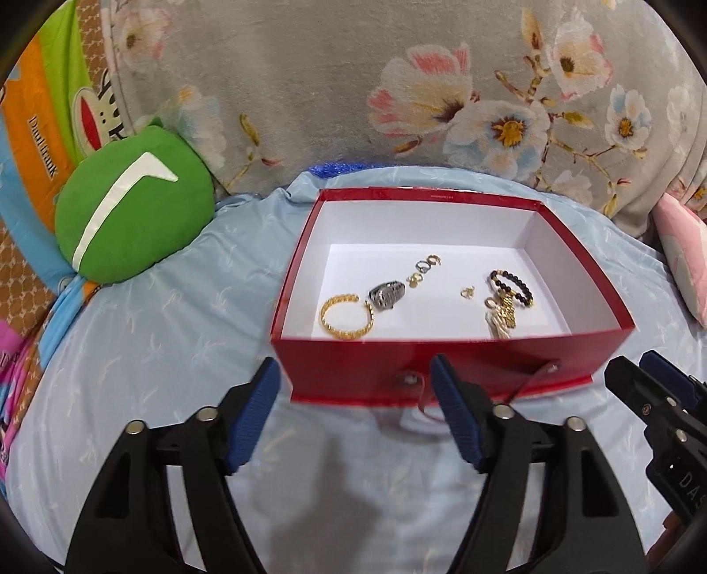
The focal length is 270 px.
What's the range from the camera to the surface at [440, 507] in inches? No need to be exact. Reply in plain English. It's roughly 6 inches from the lens.
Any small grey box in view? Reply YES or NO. NO
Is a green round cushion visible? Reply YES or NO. YES
